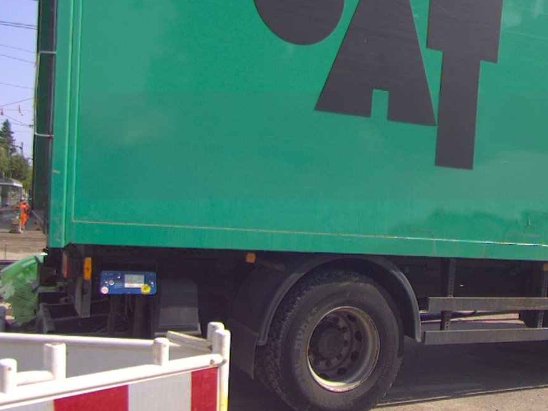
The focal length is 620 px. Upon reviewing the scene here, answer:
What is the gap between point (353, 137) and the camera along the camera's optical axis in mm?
4228

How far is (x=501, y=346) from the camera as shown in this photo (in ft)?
21.9

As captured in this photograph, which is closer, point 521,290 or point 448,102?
point 448,102

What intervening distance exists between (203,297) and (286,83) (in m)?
1.74

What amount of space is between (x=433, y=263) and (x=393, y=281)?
94 centimetres

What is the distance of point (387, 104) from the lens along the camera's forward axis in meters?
4.31

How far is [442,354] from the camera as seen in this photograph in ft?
20.6

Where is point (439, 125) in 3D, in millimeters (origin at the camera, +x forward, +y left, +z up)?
(4465, -1198, 558)

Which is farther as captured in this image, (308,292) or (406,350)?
(406,350)

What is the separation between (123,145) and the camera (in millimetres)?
3661

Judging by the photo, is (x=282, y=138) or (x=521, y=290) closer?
(x=282, y=138)

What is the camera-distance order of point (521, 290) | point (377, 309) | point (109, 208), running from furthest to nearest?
point (521, 290) > point (377, 309) > point (109, 208)

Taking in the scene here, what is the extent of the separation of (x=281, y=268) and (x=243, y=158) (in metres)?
0.75

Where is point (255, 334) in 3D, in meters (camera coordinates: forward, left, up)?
(3.94, 0.12, -0.79)

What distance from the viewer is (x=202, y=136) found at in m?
3.80

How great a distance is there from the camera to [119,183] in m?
3.64

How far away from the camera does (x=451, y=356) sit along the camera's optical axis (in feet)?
20.3

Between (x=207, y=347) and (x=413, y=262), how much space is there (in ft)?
7.52

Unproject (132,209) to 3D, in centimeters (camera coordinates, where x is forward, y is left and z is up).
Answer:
(370, 83, -3)

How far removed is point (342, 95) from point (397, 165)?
0.64 m

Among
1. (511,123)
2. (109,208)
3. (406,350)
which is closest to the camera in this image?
(109,208)

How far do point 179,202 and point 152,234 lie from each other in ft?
0.81

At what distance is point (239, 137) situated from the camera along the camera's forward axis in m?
3.94
